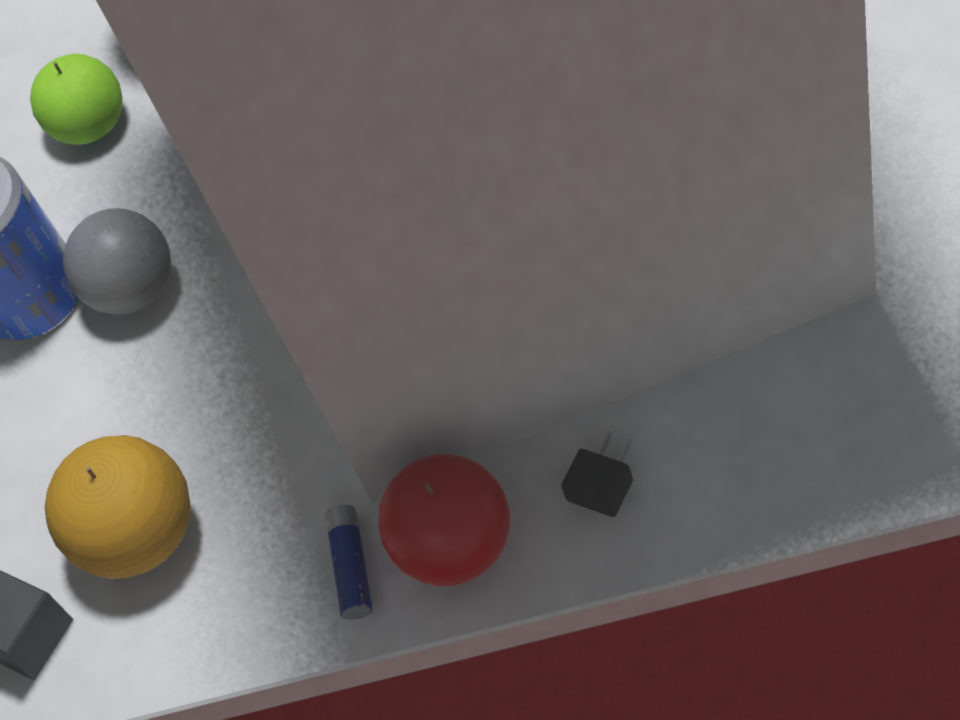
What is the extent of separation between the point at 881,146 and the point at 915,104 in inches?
1.47

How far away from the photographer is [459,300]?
0.996 metres

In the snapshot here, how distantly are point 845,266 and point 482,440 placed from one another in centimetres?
23.0

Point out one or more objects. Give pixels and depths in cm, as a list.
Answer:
- ball (117, 261): 118.0 cm
- plug (598, 480): 108.2 cm

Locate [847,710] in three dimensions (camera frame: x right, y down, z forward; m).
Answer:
(0.359, 0.343, 1.885)

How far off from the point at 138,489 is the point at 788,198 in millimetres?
393

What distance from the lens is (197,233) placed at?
1254 millimetres

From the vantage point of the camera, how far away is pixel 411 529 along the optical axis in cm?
104.3

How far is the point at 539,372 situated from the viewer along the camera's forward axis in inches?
42.41

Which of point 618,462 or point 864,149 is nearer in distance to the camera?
point 864,149

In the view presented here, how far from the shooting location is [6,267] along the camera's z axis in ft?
3.841

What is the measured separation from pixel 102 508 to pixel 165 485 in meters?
0.038

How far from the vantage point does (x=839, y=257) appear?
1087 millimetres

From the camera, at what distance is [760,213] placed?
1.025m

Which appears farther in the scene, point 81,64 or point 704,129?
point 81,64

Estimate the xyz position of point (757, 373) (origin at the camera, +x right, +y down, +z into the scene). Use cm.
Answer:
(16.1, 0.8, 112.1)

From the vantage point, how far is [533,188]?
942mm

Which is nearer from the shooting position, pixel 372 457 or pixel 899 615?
pixel 372 457
